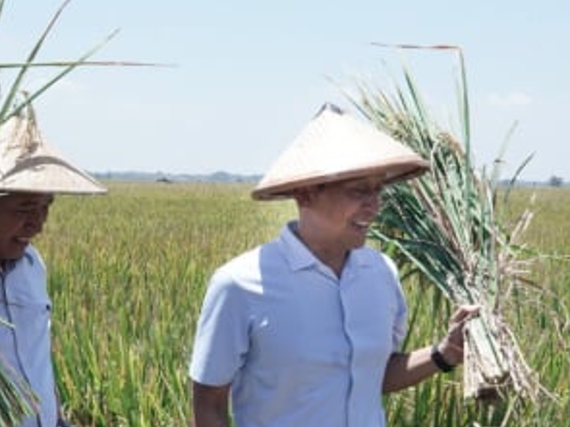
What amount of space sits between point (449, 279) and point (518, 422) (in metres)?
0.42

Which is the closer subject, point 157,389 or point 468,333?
point 468,333

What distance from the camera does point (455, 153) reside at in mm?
2585

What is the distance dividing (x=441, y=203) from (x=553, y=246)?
719 cm

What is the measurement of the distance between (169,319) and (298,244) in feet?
6.54

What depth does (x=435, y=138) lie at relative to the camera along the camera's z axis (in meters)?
2.62

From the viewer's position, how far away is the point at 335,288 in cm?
193

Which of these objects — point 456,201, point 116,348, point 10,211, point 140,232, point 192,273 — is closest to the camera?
point 10,211

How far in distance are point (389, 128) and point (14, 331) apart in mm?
1214

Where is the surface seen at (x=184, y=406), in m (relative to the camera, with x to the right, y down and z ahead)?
(-0.26, 0.51, 2.66)

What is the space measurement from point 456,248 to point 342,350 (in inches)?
23.3

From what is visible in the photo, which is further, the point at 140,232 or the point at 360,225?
the point at 140,232

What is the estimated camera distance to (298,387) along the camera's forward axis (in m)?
1.89

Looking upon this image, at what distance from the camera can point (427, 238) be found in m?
2.51

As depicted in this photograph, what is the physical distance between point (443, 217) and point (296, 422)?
757mm

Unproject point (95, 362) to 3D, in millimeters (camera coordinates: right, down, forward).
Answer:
(-547, 431, 2906)

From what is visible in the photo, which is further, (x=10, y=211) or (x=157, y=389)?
(x=157, y=389)

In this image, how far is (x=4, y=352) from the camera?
1.87m

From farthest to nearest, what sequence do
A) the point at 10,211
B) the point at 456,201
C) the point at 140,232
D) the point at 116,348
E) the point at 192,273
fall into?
1. the point at 140,232
2. the point at 192,273
3. the point at 116,348
4. the point at 456,201
5. the point at 10,211

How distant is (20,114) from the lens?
74.3 inches

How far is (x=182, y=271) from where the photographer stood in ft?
19.8

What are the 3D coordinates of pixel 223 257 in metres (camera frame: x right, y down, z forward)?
(-0.44, 0.32, 7.24)

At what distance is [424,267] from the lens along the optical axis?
2440 millimetres
